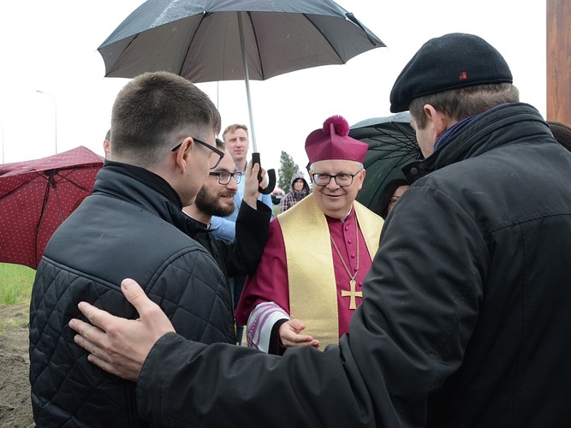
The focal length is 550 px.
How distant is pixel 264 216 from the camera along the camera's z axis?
3.05 metres

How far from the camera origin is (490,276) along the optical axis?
4.20 feet

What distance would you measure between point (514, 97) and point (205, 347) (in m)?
1.08

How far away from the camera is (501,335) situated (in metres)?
1.30

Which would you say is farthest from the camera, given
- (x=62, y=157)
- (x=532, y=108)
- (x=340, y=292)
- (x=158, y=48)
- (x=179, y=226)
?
(x=62, y=157)

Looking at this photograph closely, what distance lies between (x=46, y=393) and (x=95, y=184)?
64 cm

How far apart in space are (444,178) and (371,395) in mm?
541

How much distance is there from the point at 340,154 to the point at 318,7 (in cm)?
85

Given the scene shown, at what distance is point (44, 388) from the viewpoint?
62.3 inches

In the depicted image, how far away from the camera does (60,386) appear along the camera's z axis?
5.06ft

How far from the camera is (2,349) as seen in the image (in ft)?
17.6

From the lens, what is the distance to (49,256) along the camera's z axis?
1642mm

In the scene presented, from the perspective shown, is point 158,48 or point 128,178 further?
point 158,48

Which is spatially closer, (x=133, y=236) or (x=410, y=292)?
(x=410, y=292)

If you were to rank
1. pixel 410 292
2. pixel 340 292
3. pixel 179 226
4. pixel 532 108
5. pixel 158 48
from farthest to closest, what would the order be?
pixel 158 48, pixel 340 292, pixel 179 226, pixel 532 108, pixel 410 292

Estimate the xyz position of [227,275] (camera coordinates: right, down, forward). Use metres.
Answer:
(-0.34, 0.36, 3.26)

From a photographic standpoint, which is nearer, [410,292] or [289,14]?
[410,292]

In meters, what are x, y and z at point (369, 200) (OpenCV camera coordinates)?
(0.64, -0.10, 4.23)

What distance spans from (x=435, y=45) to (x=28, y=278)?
978cm

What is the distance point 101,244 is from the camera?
5.05ft

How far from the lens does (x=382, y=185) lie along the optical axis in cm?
417

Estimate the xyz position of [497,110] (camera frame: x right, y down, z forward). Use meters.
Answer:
(0.57, -0.28, 1.47)

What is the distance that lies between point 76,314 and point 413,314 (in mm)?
907
